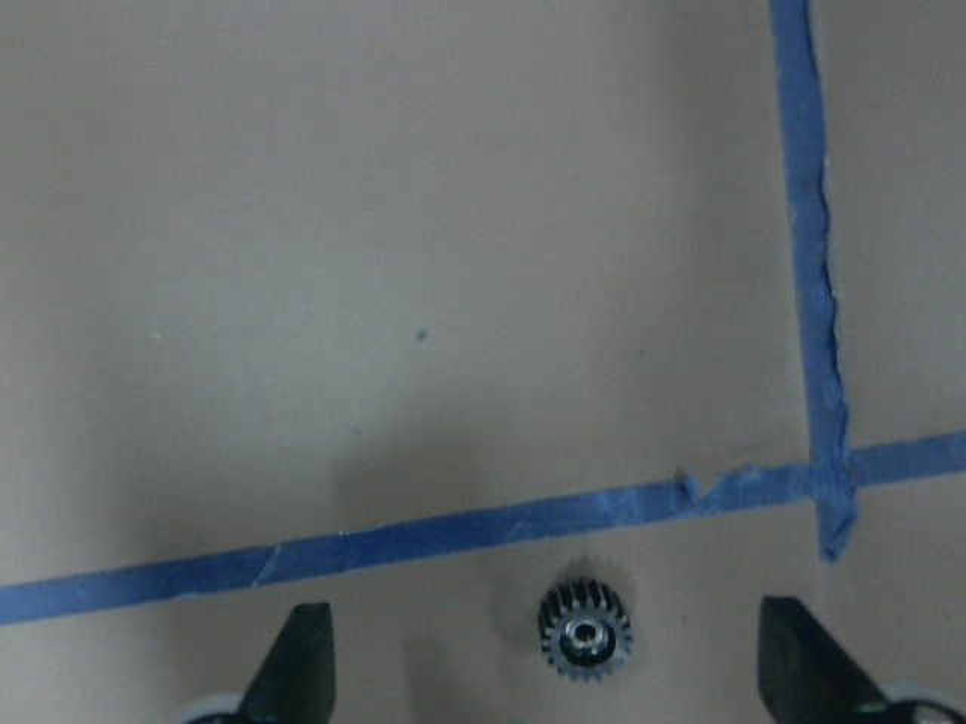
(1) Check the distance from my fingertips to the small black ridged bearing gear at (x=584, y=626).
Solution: about 1.3 cm
